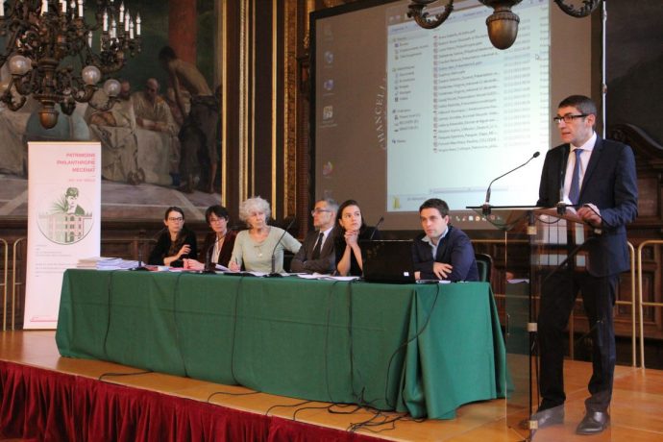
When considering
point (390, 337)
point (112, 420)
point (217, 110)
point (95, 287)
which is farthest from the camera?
point (217, 110)

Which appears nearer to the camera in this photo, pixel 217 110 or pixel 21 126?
pixel 21 126

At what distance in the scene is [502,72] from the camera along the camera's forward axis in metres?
5.63

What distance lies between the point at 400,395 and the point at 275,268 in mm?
1863

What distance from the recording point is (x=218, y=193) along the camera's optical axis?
786 centimetres

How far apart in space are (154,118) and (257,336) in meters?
4.40

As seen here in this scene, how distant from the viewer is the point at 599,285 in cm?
264

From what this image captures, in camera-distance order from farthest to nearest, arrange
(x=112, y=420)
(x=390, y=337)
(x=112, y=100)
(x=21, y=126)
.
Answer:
(x=21, y=126)
(x=112, y=100)
(x=112, y=420)
(x=390, y=337)

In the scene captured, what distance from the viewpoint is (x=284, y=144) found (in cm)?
823

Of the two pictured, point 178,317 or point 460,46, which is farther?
point 460,46

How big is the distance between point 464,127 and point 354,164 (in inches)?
51.2

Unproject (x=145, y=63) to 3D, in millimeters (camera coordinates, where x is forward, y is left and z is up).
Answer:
(7246, 1875, 1585)

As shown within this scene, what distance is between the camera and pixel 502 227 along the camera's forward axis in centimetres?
290

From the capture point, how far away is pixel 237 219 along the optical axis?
317 inches

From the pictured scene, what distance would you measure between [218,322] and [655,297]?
4.01 m

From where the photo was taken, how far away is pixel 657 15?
6.10m

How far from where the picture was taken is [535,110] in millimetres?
5445

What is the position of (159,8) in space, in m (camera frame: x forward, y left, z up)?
(7.40, 1.77, 2.19)

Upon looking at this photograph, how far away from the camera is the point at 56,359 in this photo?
14.5 feet

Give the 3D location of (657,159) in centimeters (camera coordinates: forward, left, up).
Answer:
(588, -267, 50)

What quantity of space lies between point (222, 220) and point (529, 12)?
2786 mm

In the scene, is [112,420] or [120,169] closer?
[112,420]

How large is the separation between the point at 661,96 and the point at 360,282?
414 centimetres
